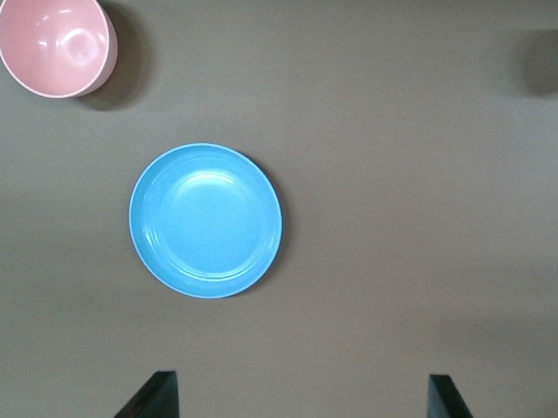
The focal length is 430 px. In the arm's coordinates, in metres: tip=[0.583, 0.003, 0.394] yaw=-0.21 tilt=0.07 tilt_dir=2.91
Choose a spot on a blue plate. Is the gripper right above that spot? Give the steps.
Blue plate: pixel (206, 220)
Spot straight below the gripper: (345, 240)
Offset right in the image: about -0.182 m
Offset up in the image: about 0.028 m
Image right, in the arm's axes = (cos(yaw), sin(yaw)) = (cos(-0.21), sin(-0.21)) = (0.978, -0.208)
Image up, in the arm's axes = (-sin(yaw), cos(yaw)) = (0.208, 0.978)
Move = offset right * image right + offset up * image up = -0.182 * (0.978, -0.208) + 0.028 * (0.208, 0.978) = (-0.172, 0.065) m
Target = tip + move = (0.583, 0.003) + (-0.172, 0.065) = (0.411, 0.068) m
Distance to move = sqrt((-0.172)^2 + 0.065^2) = 0.184 m
Lined up (within 0.02 m)? 0.184 >= 0.02, so no
